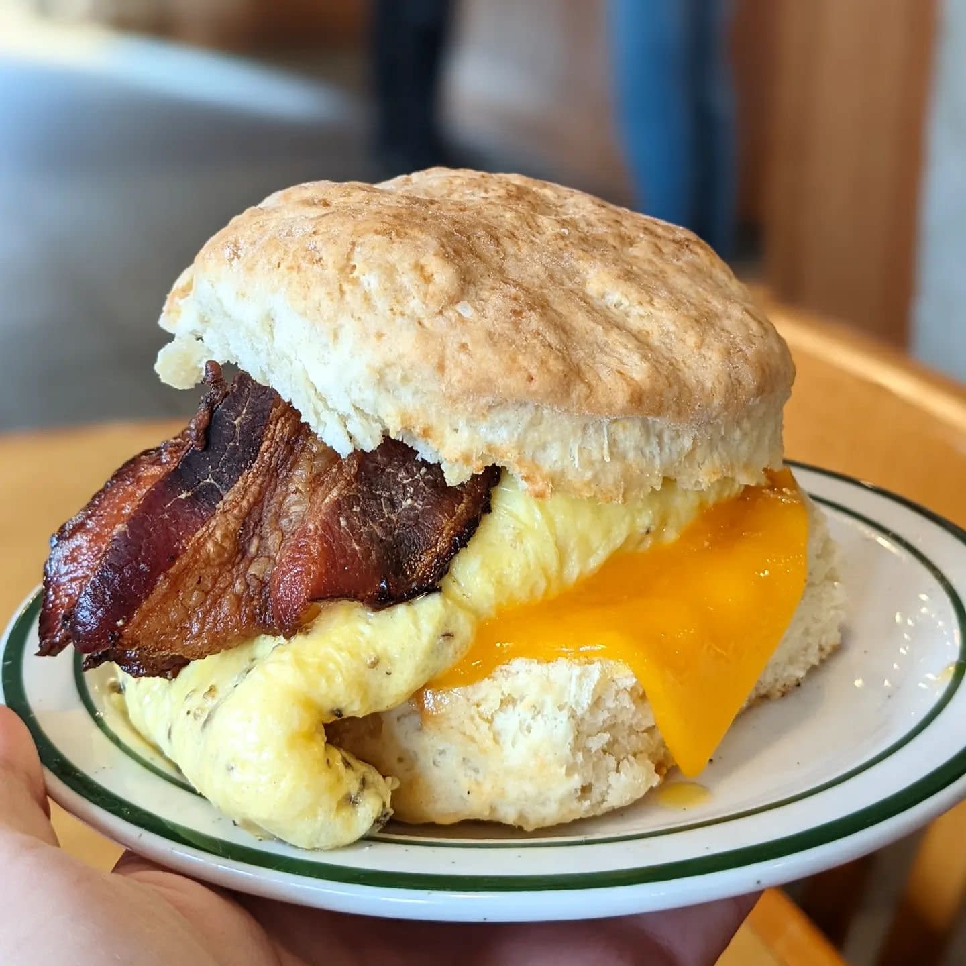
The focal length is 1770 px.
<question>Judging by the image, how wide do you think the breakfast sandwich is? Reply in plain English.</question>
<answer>About 11.2 cm, judging by the image.</answer>
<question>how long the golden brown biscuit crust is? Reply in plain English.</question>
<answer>Somewhere around 9.0 cm.</answer>
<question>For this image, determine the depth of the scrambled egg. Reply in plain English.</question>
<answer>25.3 cm from the camera.</answer>
